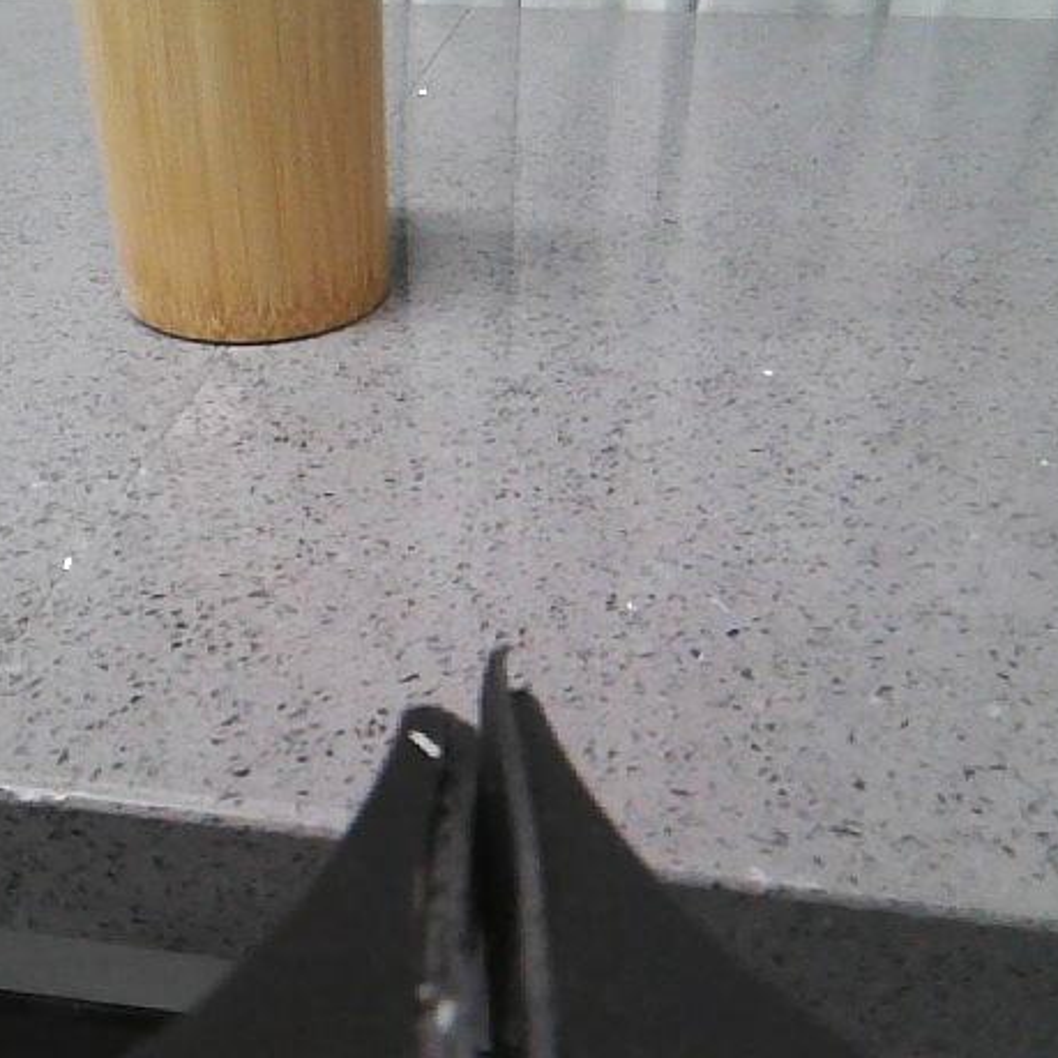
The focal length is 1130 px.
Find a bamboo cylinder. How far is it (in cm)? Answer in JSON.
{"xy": [233, 139], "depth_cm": 28.6}
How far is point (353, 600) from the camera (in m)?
0.224
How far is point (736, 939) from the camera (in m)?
0.173
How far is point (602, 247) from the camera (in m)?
0.378
